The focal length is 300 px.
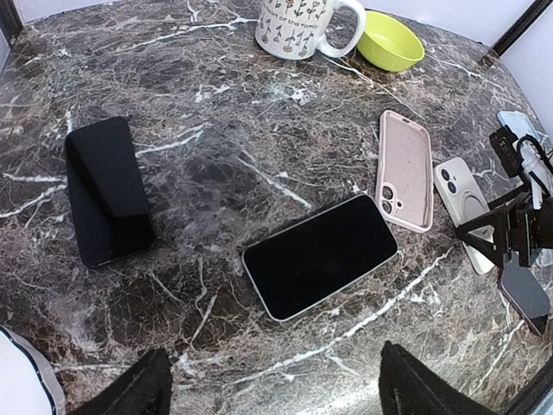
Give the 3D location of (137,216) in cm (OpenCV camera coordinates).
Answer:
(-11.3, 0.7, 23.8)

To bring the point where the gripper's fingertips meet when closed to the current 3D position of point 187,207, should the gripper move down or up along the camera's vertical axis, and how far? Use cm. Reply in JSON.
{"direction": "up", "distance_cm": 5.5}

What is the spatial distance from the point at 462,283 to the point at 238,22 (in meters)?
0.454

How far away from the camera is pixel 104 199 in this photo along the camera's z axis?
236 millimetres

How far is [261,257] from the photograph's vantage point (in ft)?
0.817

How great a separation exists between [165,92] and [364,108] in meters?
0.241

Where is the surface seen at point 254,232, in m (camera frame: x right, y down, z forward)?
(-0.013, 0.021, 0.263)

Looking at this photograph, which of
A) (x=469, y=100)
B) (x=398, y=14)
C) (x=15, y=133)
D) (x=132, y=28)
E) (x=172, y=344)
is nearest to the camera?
(x=172, y=344)

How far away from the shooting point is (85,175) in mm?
240

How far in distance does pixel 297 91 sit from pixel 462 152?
10.29 inches

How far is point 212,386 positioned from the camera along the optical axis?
209 millimetres

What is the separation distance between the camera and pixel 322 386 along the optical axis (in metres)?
0.225

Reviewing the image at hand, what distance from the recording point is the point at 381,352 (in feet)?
0.806

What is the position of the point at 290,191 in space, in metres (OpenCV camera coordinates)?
(0.020, -0.017, 0.285)

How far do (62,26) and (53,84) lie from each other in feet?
0.441

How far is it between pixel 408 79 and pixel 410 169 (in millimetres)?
180

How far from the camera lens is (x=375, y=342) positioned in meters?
0.248

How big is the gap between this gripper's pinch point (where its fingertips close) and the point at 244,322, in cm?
14.8

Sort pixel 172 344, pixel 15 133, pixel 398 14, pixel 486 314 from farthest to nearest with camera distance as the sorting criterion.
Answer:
pixel 398 14 → pixel 486 314 → pixel 15 133 → pixel 172 344

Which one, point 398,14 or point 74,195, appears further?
point 398,14

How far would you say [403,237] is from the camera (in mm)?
295

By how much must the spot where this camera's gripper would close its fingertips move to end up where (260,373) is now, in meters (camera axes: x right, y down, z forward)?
(-0.010, 0.082, 0.128)

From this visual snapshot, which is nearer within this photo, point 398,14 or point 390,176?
point 390,176

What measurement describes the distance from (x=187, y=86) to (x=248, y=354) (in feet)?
0.917

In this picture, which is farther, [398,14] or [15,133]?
[398,14]

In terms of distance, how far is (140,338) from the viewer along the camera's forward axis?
0.688 ft

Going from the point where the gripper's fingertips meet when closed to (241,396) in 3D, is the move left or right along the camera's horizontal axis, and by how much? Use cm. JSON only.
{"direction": "left", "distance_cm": 2.5}
